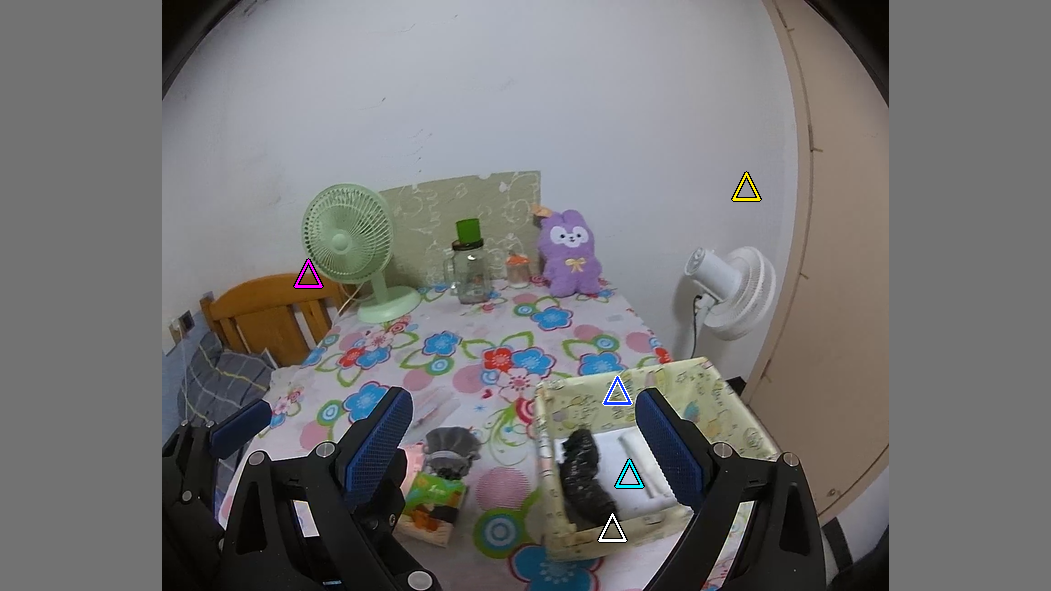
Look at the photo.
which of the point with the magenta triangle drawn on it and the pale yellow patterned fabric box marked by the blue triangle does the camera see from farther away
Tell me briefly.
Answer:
The point with the magenta triangle drawn on it, I'd say.
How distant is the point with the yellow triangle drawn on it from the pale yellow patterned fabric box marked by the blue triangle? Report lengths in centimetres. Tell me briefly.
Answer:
Roughly 92.6 centimetres.
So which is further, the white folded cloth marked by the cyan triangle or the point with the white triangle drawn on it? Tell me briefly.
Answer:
Looks like the white folded cloth marked by the cyan triangle.
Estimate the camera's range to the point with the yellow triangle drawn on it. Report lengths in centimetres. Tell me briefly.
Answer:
It's about 65.7 centimetres away.
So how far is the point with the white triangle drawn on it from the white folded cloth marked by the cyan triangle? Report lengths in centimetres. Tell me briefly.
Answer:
Best guess: 13.3 centimetres.
